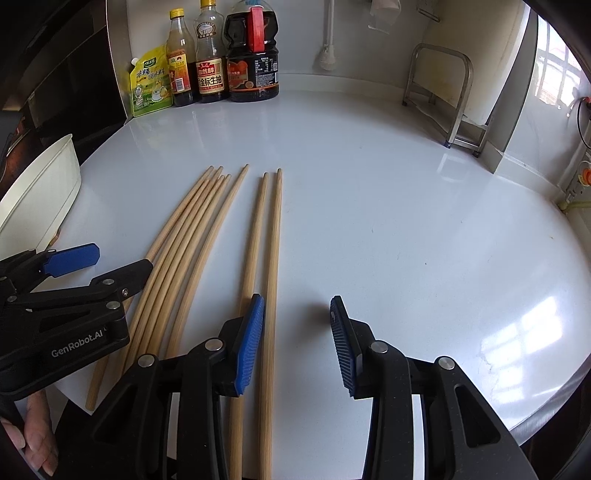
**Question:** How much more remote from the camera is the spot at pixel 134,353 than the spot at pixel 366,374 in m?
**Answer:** 0.032 m

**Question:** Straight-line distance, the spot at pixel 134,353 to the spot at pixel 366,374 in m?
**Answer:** 0.127 m

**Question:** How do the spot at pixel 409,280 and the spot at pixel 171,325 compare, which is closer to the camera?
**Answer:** the spot at pixel 171,325

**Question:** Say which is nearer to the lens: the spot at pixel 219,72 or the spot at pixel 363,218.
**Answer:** the spot at pixel 363,218

